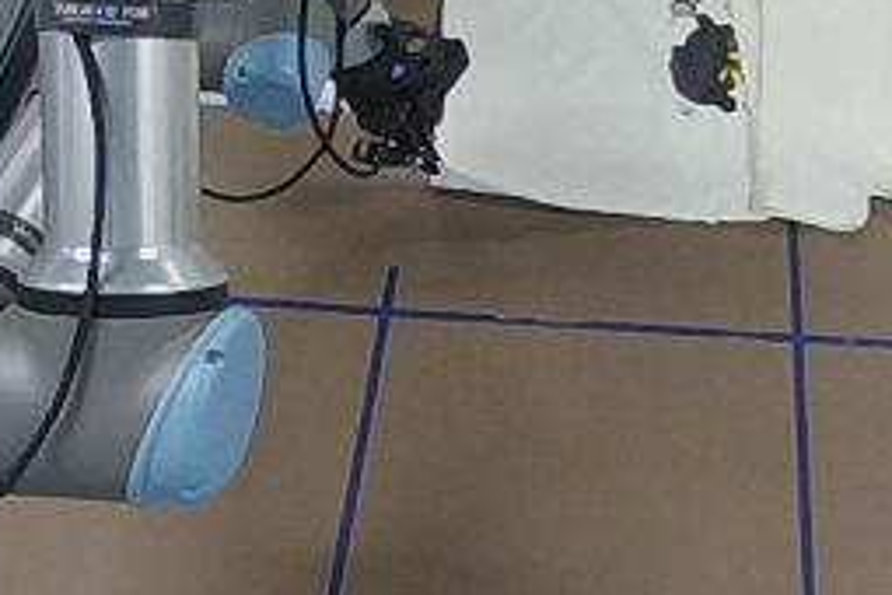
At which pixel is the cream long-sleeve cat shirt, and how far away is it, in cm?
(641, 68), 145.3 cm
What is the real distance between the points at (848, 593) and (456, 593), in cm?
33.0
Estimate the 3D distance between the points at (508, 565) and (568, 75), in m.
0.618
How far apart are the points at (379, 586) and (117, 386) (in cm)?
44.1
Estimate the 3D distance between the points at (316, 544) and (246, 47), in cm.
41.9
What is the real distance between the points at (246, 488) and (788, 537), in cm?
47.9
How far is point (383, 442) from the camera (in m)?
1.170
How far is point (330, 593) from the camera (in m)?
1.086
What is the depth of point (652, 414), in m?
1.188
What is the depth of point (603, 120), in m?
1.420
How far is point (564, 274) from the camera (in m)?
1.283
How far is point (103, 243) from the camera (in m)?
0.693
